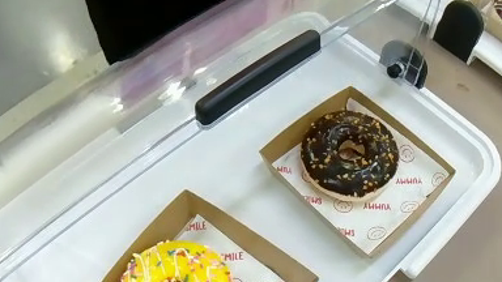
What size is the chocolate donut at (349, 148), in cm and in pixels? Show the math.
True size: about 9.0 cm
Edges: (316, 121), (382, 187)
Size in the image = sqrt((382 - 316)^2 + (187 - 121)^2) = 93 px
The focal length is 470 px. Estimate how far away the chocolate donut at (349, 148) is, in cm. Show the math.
Depth = focal length * true size / size in the image = 470 * 9.0 / 93 = 45.5 cm
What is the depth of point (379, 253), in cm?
41.6
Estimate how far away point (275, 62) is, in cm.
26.5
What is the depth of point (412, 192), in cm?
44.6
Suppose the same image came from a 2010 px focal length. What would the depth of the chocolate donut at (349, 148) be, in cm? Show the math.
Depth = focal length * true size / size in the image = 2010 * 9.0 / 93 = 194.5 cm
